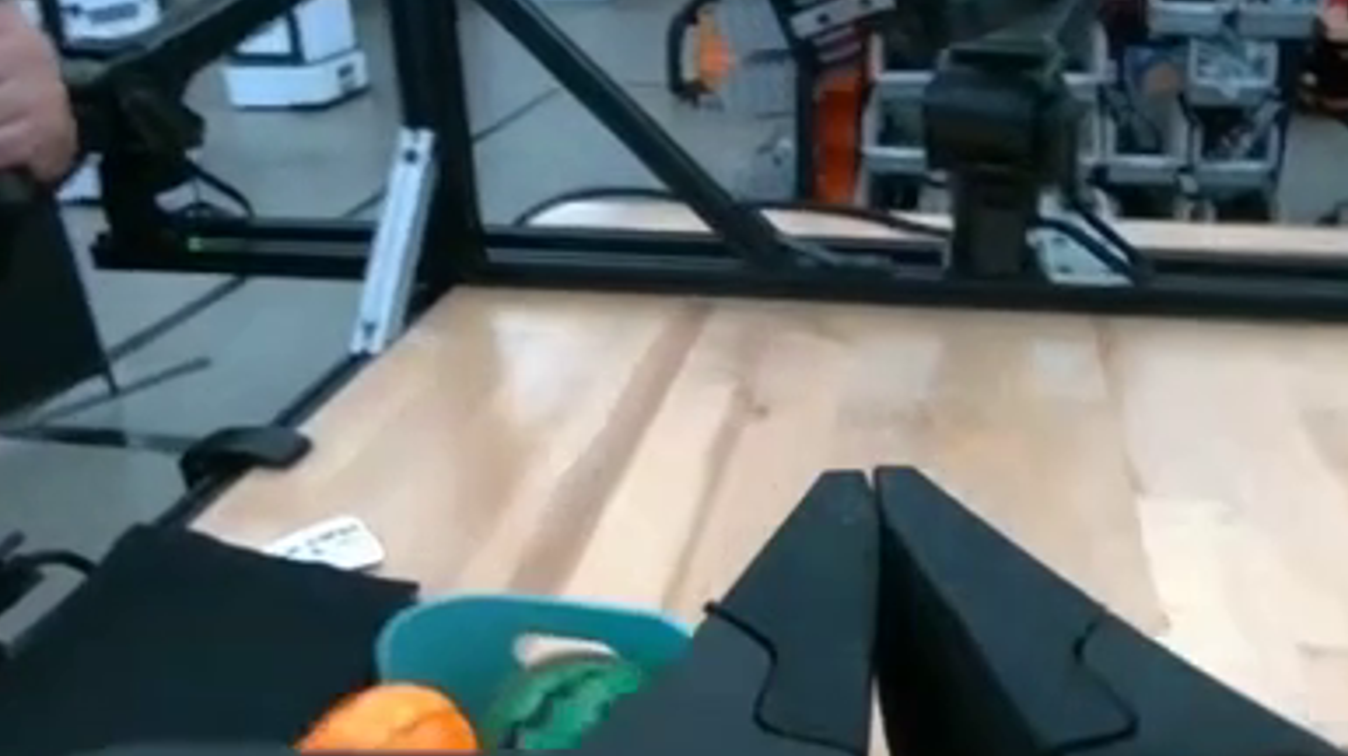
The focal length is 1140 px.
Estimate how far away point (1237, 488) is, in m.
0.51
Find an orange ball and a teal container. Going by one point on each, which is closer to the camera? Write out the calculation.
Orange ball: at (386, 719), depth ≈ 28.7 cm
Teal container: at (449, 642), depth ≈ 35.7 cm
Depths: 28.7 < 35.7
Closer to the camera: orange ball
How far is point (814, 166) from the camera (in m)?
2.59
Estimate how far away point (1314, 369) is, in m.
0.62
